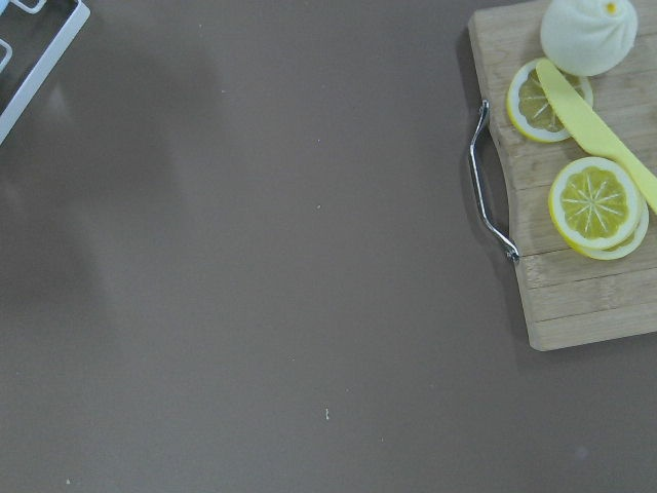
- estimated depth of the surface at [612, 384]: 33.1 centimeters
- the surface at [480, 287] distance from lens: 33.7 centimeters
- the surface at [588, 44] camera depth: 29.6 centimeters
- direct distance the surface at [588, 44]–the surface at [612, 384]: 22.7 centimeters
- d(the surface at [480, 287], the surface at [454, 285]): 1.9 centimeters
- the surface at [280, 278] z distance from camera: 33.9 centimeters
- the surface at [454, 285] depth estimate: 33.7 centimeters
